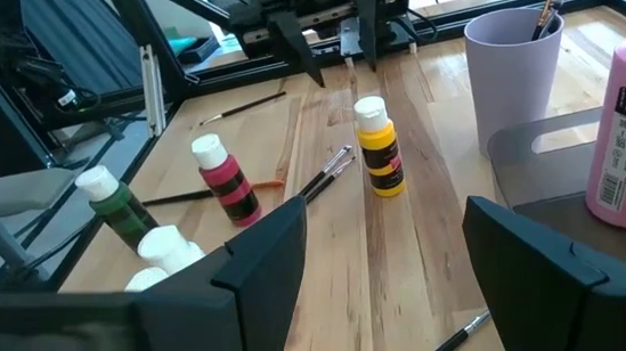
Prompt: If the picture were rotated 90 degrees clockwise, would the red bottle at (220, 172) appear above or below the pale purple cup?
Response: Above

Prompt: Which way does the pale purple cup travel if it's shoved outward, away from the photo's middle, right or left?
Response: Right

Prompt: For a person standing opposite the camera and facing it, which side of the red bottle at (220, 172) is the yellow-labelled bottle at (377, 136) on from their point of view, left or right?
Response: Left

Prompt: After a quarter turn to the left, which edge would the green bottle at (114, 203) be closer to, the bottom or top?
Response: Bottom

